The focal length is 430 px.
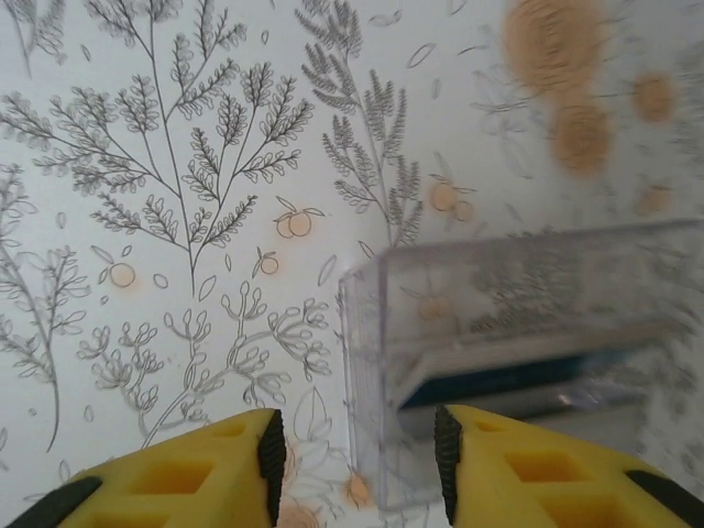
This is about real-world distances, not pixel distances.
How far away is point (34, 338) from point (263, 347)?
85 mm

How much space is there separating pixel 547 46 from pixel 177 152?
15.3 centimetres

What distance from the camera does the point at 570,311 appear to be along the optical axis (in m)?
0.203

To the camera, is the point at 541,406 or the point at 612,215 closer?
the point at 541,406

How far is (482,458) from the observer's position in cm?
6.7

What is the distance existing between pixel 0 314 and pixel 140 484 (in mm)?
137

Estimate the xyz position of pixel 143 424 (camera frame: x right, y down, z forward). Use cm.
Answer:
(-8.7, 6.6, 17.5)

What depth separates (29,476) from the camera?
17.0 cm

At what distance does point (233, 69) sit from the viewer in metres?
0.154

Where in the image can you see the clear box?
(528, 298)

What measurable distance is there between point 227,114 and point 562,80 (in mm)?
138

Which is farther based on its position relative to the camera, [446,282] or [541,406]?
[446,282]

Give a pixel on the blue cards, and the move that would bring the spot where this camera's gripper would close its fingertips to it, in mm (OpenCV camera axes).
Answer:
(517, 380), offset (50, 1, 41)

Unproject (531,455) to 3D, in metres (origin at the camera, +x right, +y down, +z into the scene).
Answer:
(0.029, 0.032, 0.070)

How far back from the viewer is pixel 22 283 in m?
0.155

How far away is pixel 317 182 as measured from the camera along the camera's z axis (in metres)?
0.168

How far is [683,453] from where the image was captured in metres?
0.237

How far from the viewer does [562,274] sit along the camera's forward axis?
19.8 cm

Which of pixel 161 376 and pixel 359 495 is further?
pixel 359 495
